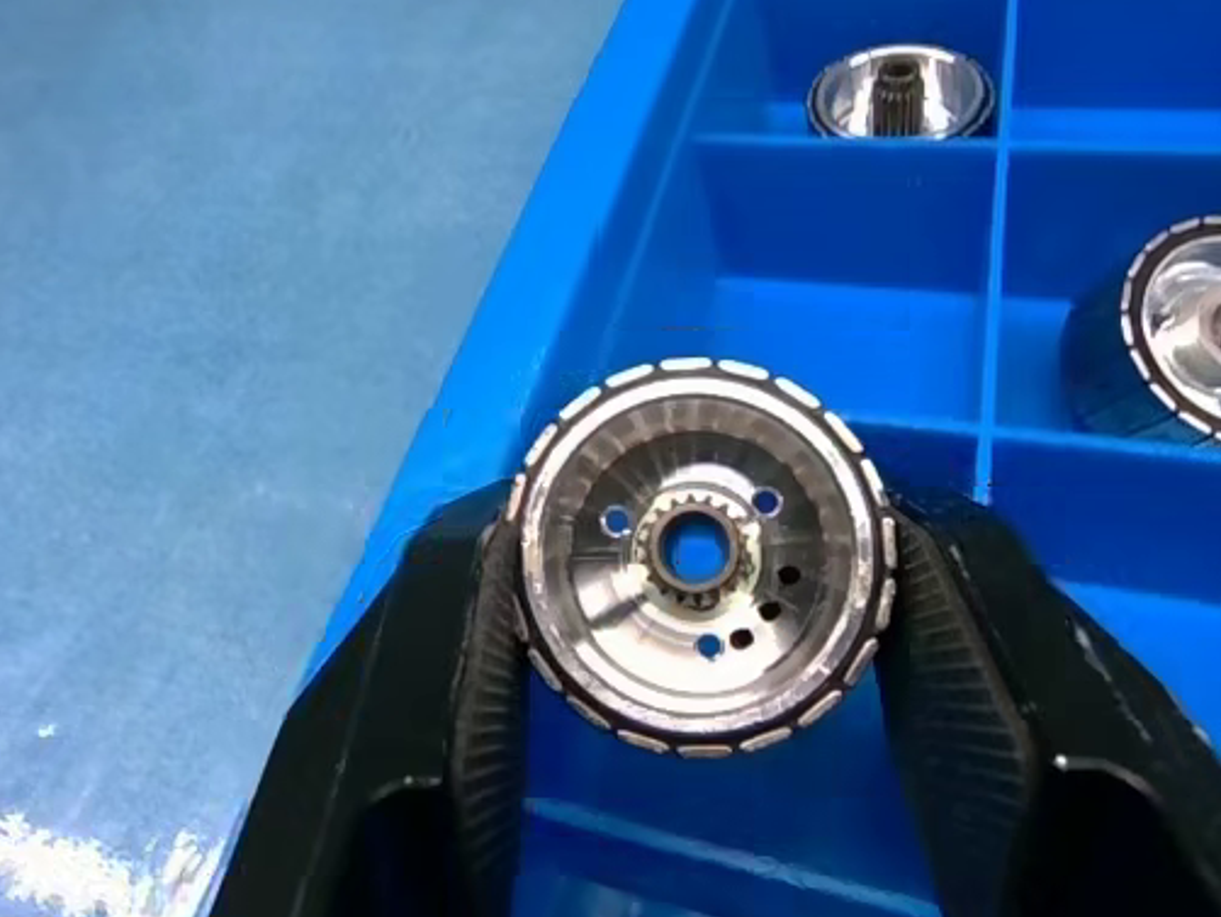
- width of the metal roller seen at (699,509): 0.037 m
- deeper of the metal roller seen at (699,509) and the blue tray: the blue tray
